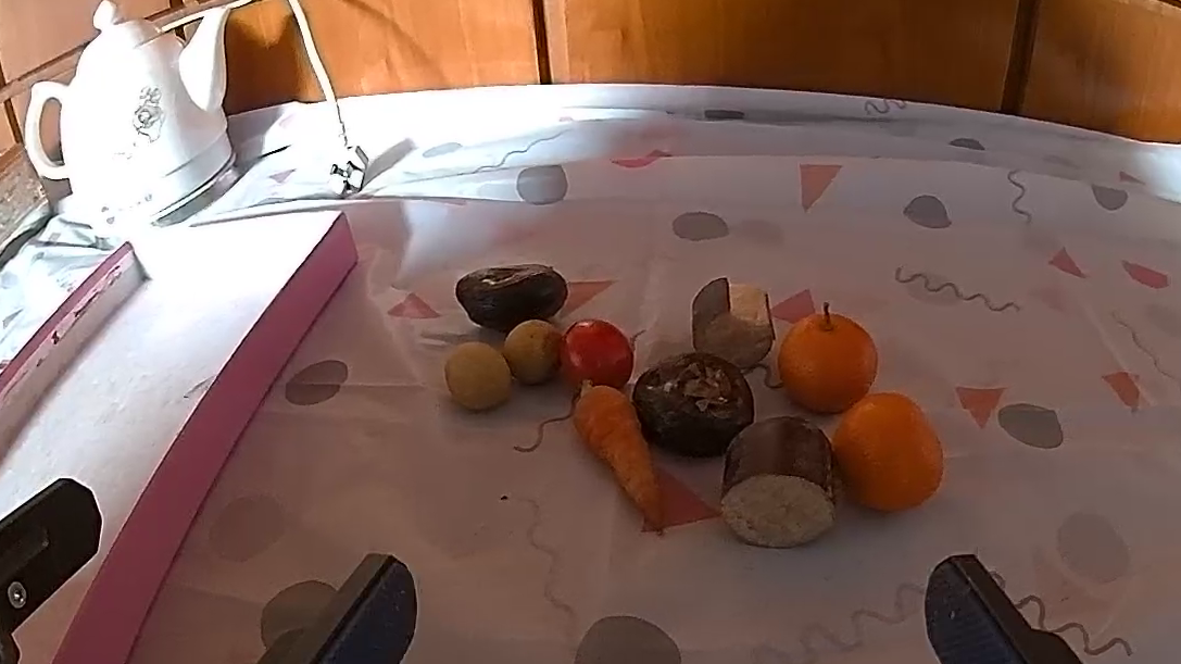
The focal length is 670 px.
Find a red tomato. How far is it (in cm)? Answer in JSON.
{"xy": [595, 349], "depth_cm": 25.7}
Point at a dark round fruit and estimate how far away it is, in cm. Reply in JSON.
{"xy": [692, 403], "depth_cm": 23.3}
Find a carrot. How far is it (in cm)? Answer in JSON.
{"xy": [607, 423], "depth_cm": 23.1}
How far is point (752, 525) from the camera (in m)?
0.20
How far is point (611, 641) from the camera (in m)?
0.18
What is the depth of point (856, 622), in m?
0.18
